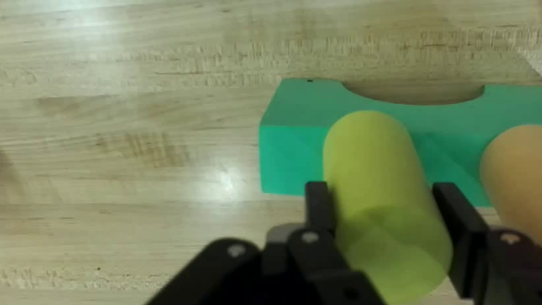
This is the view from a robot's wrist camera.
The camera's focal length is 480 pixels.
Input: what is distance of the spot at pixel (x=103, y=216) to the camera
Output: Approximately 35.1 cm
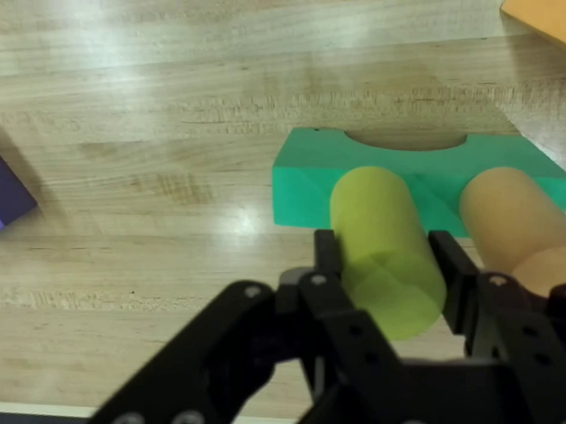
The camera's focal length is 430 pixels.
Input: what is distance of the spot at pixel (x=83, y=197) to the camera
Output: Approximately 35.2 cm
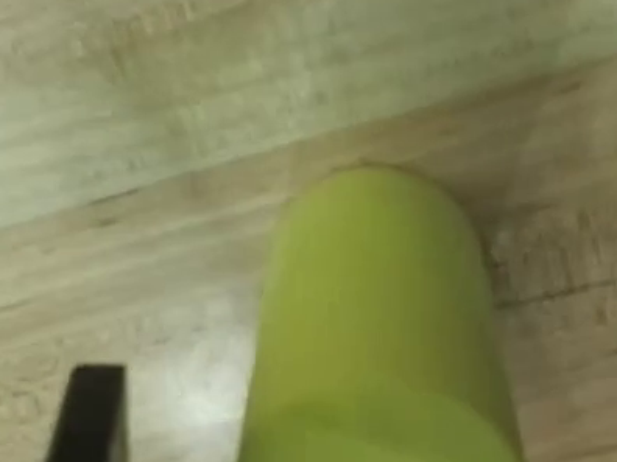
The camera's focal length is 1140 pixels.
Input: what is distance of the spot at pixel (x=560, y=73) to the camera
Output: Approximately 19.7 cm
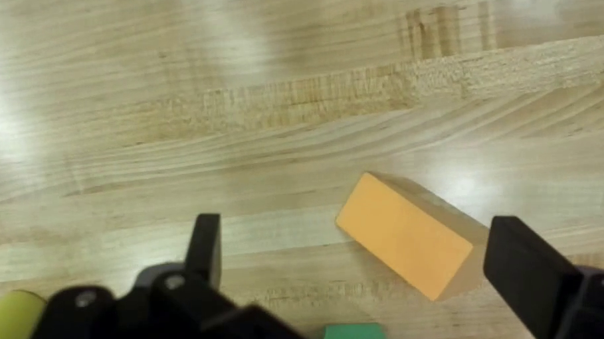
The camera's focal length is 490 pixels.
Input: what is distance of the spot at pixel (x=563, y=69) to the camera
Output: Approximately 27.8 cm
